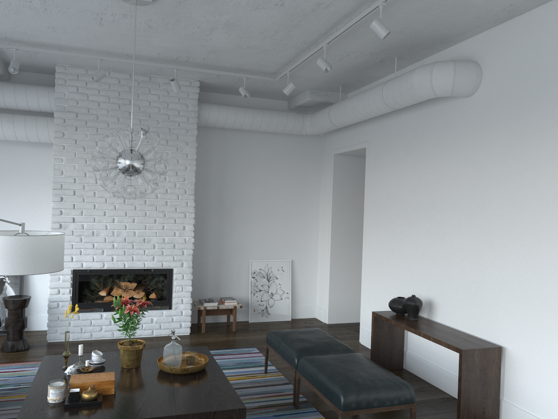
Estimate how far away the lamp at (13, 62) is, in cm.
482.6
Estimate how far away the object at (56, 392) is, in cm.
301.3
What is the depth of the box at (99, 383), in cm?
317.0
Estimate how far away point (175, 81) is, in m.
5.296
